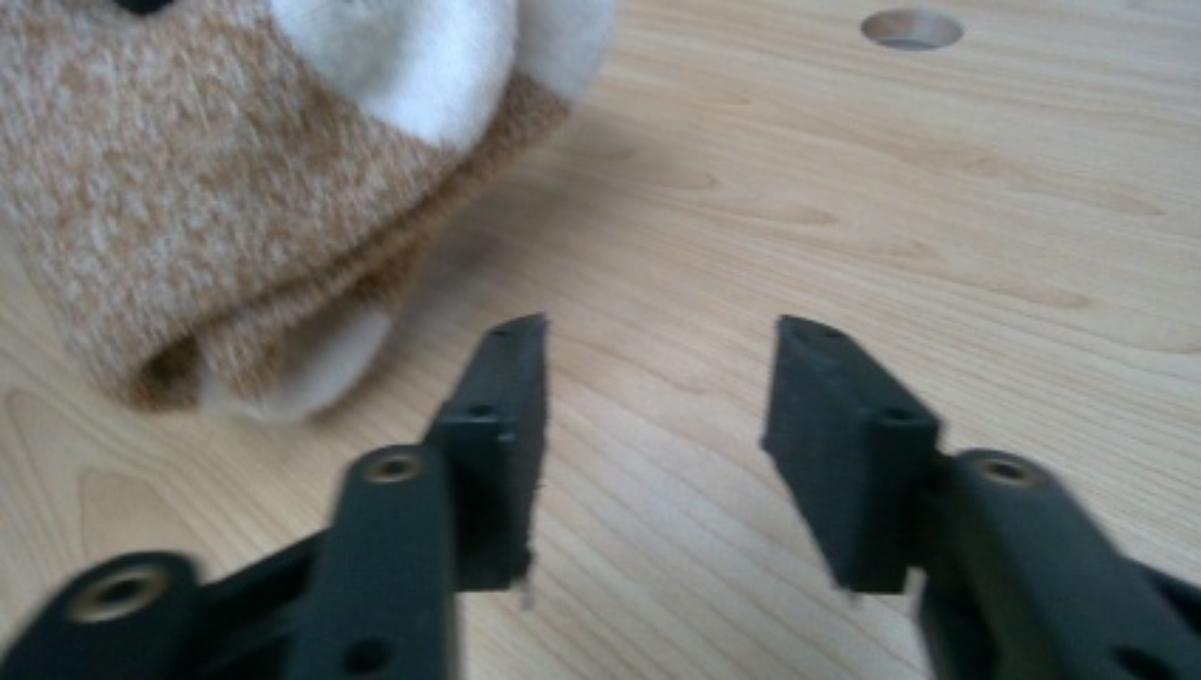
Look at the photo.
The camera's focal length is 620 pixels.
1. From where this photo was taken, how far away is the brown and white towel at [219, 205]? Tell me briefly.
In camera coordinates, the brown and white towel at [219, 205] has a depth of 5.7 inches.
